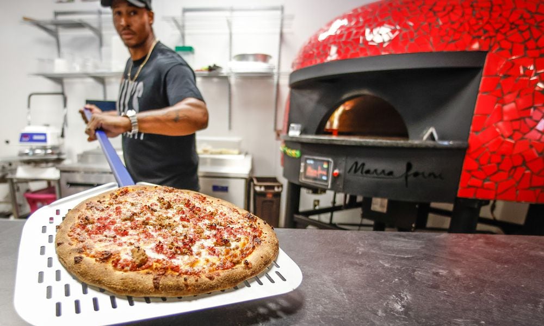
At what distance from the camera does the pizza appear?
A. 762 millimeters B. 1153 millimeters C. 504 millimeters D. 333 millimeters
C
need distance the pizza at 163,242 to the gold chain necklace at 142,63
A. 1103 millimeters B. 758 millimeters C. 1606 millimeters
A
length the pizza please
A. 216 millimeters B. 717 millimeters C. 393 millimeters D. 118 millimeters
C
